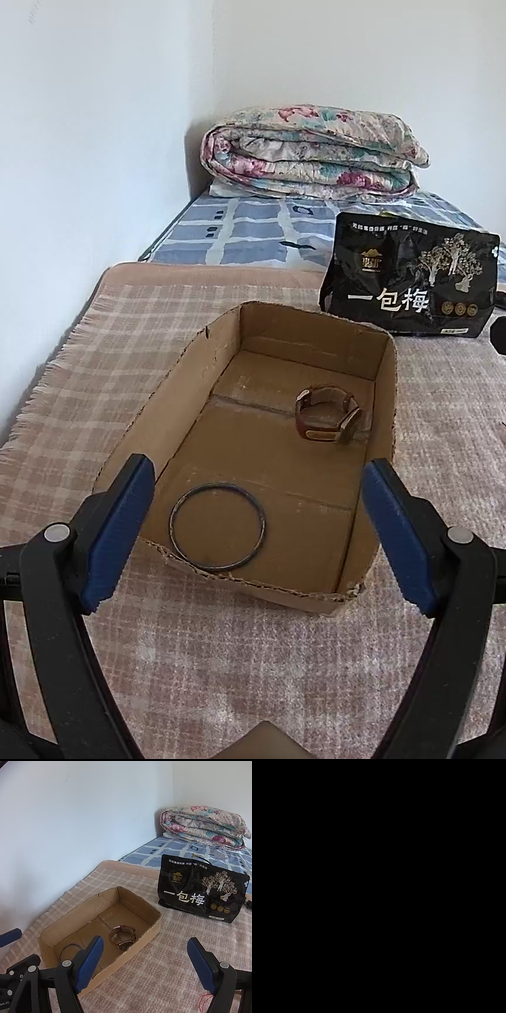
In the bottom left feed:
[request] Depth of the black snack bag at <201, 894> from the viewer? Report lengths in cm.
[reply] 29.5
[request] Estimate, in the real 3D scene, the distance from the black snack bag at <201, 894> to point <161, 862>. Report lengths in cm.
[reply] 13.3
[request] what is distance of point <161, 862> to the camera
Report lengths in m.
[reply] 0.321
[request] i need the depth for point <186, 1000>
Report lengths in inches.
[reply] 6.1
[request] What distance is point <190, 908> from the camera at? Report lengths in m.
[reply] 0.319
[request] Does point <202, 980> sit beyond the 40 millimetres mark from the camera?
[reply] Yep.
